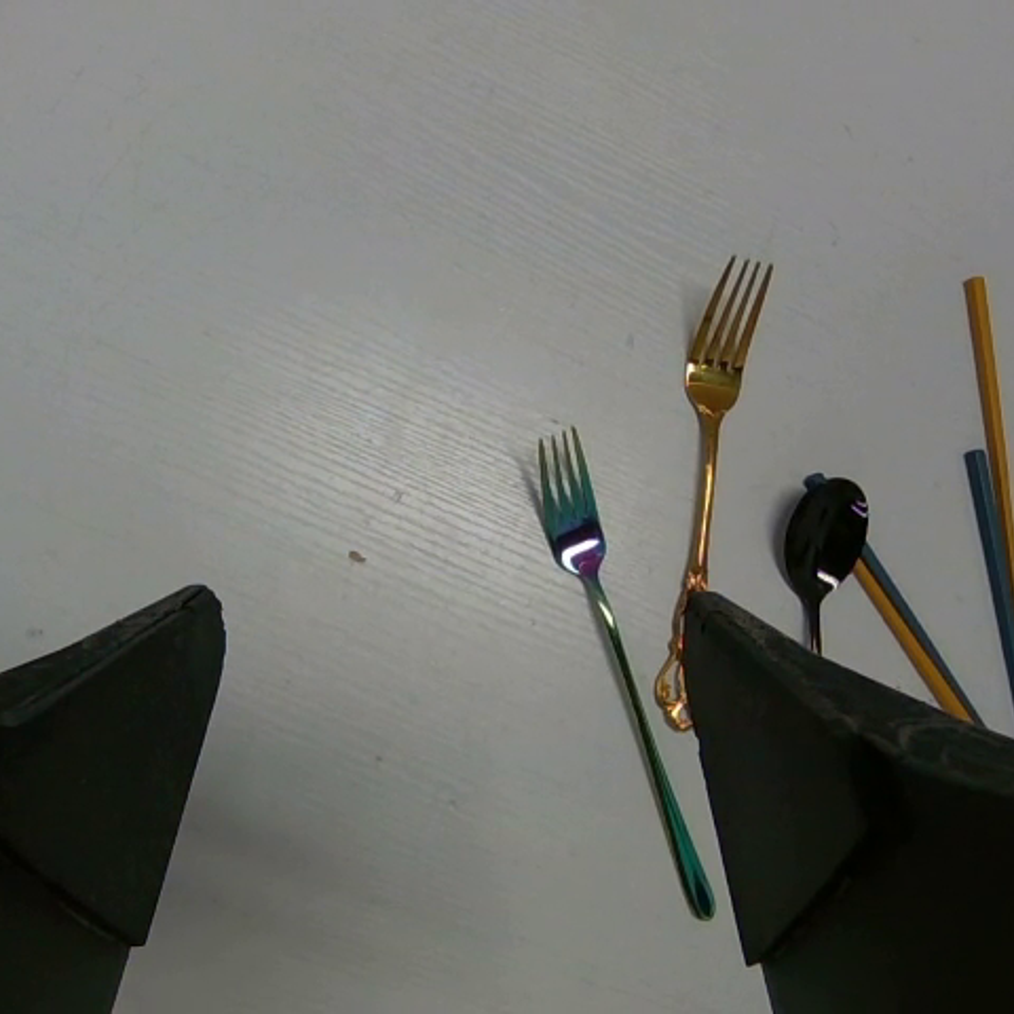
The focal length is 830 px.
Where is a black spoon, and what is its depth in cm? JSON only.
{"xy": [824, 533], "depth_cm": 35.4}
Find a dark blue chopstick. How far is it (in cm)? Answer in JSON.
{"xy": [981, 480], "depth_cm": 39.2}
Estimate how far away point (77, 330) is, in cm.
31.4
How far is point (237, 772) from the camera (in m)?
0.311
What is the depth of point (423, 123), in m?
0.354
